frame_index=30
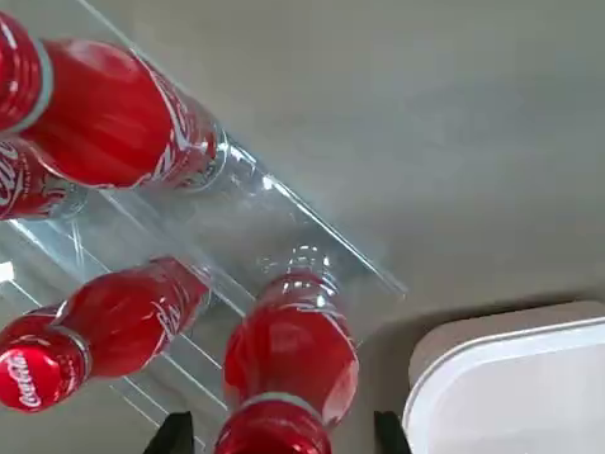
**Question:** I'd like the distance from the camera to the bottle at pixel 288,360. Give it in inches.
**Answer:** 5.9 in

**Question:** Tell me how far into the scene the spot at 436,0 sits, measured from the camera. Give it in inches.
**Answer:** 16.5 in

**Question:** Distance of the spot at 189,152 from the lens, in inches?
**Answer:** 8.6 in

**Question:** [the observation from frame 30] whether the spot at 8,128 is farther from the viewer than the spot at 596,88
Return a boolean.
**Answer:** false

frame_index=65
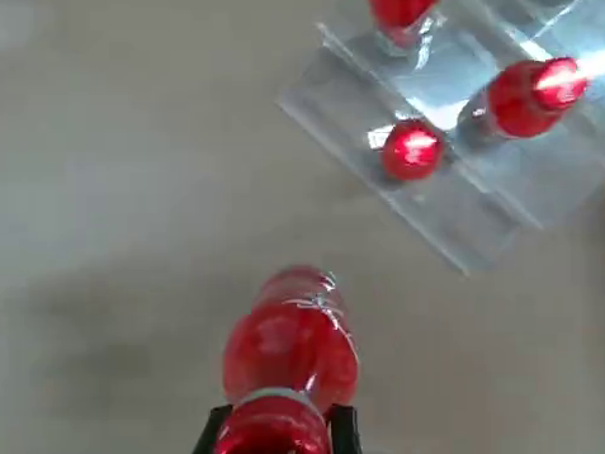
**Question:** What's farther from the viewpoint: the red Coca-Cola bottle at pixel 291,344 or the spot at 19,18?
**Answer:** the spot at 19,18

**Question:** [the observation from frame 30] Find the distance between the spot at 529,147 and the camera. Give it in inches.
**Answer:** 16.6 in

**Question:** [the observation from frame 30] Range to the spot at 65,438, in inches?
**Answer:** 18.0 in

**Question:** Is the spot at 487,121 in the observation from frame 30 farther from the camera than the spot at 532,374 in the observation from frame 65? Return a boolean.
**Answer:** false

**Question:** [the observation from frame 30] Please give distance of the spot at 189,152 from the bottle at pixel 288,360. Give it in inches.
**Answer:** 4.4 in

